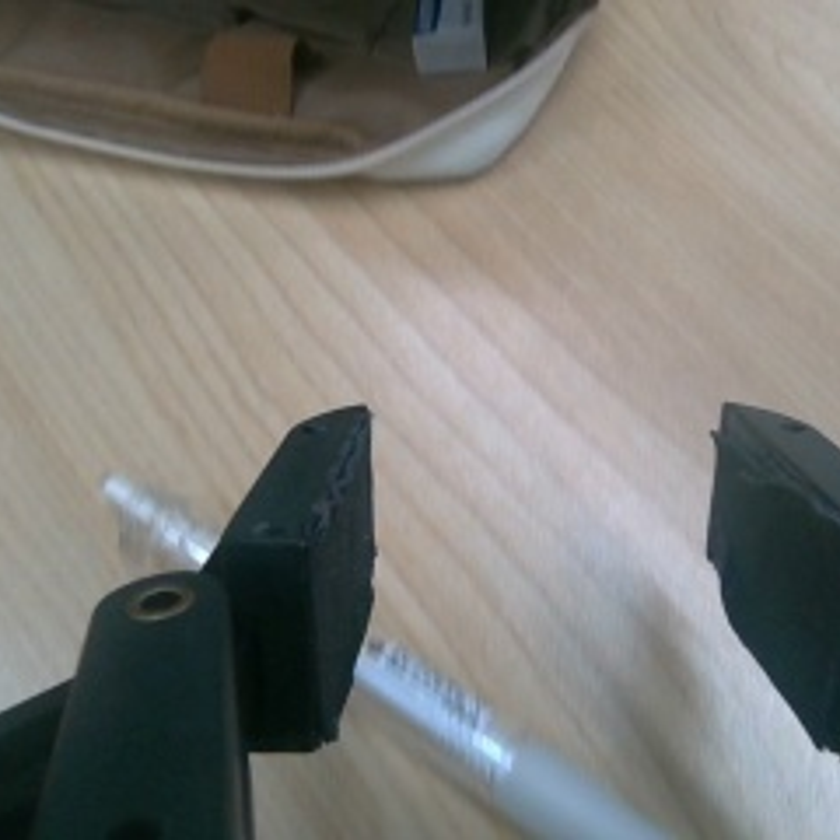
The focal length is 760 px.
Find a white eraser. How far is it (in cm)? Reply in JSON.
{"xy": [456, 57], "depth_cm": 18.4}
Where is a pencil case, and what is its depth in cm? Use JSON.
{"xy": [253, 89], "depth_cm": 19.1}
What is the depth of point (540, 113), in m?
0.20
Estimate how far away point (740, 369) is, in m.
0.16
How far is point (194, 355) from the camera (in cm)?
17.1
